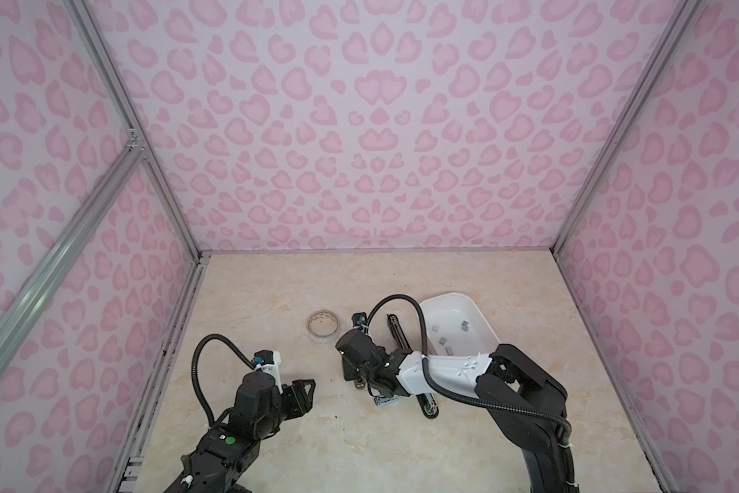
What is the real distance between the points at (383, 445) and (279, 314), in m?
0.459
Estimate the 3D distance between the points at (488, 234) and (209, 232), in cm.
89.6
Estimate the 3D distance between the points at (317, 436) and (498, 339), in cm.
49.7
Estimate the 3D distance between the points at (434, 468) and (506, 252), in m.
0.726
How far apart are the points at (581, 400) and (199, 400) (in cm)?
84.8
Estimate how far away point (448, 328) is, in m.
1.036
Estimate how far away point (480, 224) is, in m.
1.197
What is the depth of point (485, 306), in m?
1.093
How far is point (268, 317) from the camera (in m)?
1.078
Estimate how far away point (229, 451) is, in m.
0.594
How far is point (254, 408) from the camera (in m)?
0.638
